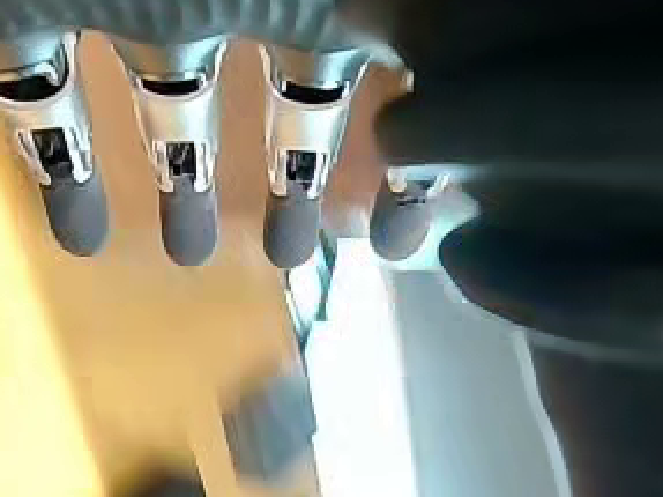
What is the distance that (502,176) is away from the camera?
0.071 metres

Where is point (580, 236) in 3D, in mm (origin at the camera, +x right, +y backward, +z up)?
(23, -67, 1)

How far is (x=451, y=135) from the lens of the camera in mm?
72

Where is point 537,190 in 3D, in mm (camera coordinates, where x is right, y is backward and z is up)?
(19, -69, 5)

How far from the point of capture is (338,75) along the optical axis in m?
0.136

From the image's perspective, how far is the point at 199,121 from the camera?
0.151m

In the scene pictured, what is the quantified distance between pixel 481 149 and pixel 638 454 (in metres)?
0.033

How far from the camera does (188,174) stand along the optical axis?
0.161 meters

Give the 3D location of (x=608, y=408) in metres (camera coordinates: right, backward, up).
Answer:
(0.026, -0.067, -0.015)

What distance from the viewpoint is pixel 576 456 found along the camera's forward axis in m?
0.073

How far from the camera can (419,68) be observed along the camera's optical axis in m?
0.074

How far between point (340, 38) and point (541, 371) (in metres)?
0.050

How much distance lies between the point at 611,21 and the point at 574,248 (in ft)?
0.062

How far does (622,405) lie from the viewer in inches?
2.61

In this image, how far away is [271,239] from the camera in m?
0.173
